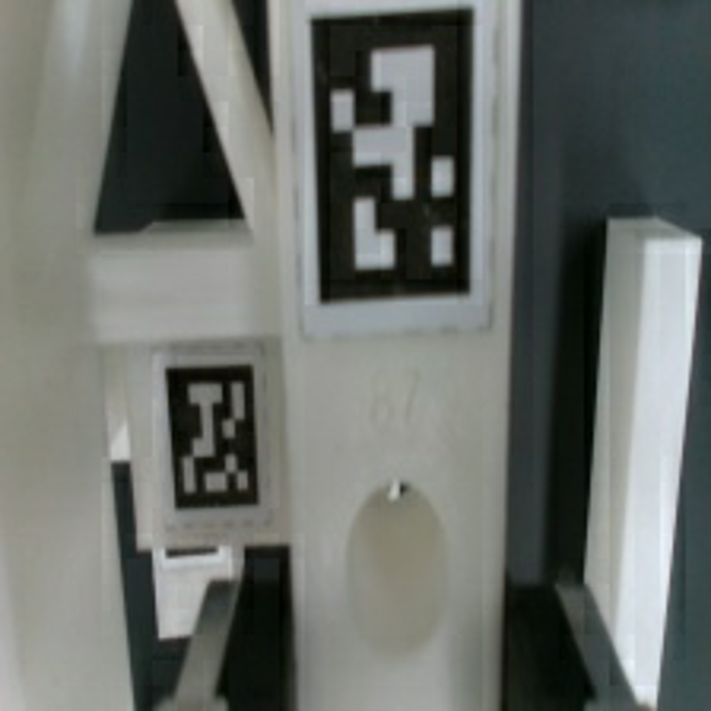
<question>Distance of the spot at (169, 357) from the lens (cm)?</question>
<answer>11.8 centimetres.</answer>
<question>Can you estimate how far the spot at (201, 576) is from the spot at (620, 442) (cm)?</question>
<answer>17.0 centimetres.</answer>
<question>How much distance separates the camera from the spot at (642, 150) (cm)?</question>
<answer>20.5 centimetres.</answer>
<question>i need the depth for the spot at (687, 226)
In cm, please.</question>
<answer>21.0 centimetres.</answer>
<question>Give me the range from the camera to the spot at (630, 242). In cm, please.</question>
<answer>19.1 centimetres.</answer>
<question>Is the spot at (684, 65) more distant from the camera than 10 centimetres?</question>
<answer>Yes.</answer>
